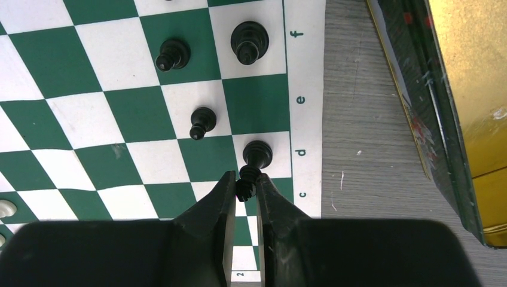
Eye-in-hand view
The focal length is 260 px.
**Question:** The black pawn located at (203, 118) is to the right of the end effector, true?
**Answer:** No

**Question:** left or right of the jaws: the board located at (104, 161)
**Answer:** Confirmed: left.

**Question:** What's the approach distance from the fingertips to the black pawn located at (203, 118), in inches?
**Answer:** 1.1 in ahead.

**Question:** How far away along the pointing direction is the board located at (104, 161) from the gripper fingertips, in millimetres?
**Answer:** Close to 28 mm.

